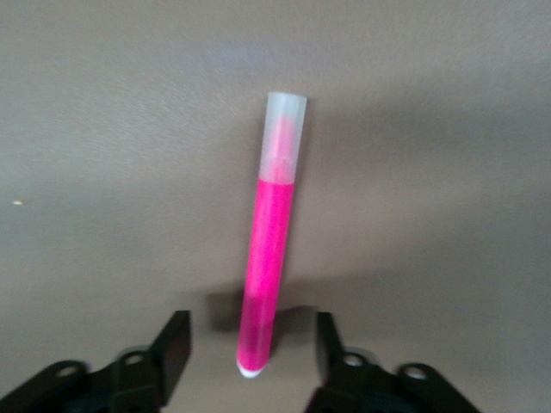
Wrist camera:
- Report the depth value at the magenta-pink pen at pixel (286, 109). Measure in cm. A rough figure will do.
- From the lens, the magenta-pink pen at pixel (286, 109) is about 14 centimeters away.
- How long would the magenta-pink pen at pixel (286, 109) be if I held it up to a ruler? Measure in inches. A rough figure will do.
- The longest measurement of the magenta-pink pen at pixel (286, 109) is around 5 inches.
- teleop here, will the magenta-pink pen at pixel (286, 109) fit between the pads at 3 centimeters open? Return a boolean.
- true
